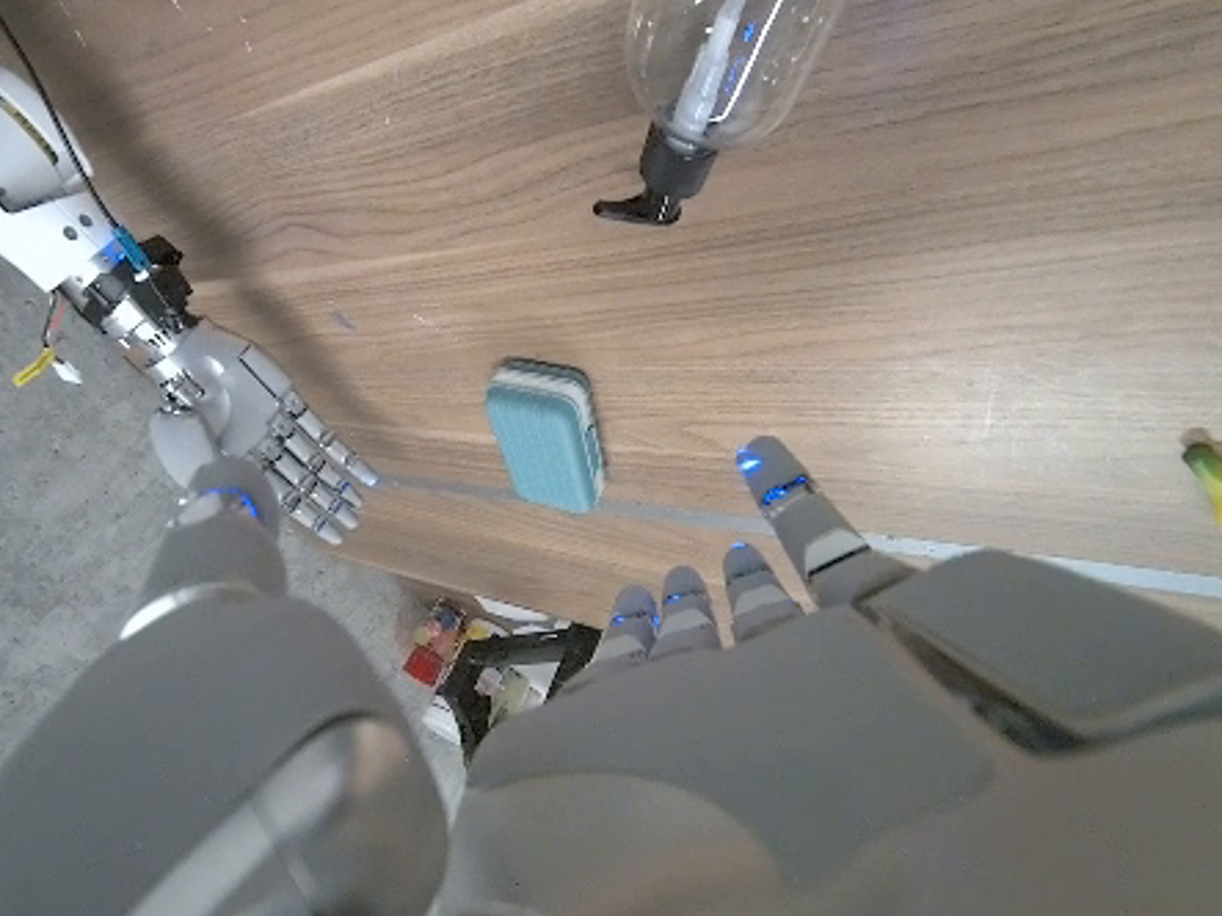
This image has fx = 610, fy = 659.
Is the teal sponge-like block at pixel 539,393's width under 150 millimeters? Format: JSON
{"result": true}
